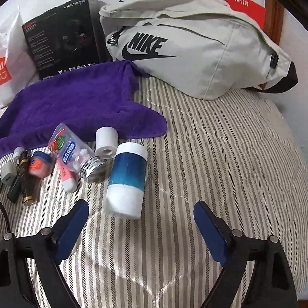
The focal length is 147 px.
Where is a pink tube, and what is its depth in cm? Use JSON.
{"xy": [66, 176], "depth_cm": 16.3}
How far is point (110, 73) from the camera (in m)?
0.283
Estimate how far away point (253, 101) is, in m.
0.245
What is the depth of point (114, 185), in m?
0.133
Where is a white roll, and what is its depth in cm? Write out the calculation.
Position in the image: (106, 142)
Edges: (106, 159), (107, 126)
Span in pixels = sqrt((107 - 106)**2 + (159 - 126)**2) = 33 px
Physical span ~ 4.1 cm
Distance from the camera = focal length * physical span / span in pixels = 147 * 4.1 / 33 = 18.3 cm
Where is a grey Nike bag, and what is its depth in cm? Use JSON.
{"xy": [197, 45], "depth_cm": 15.9}
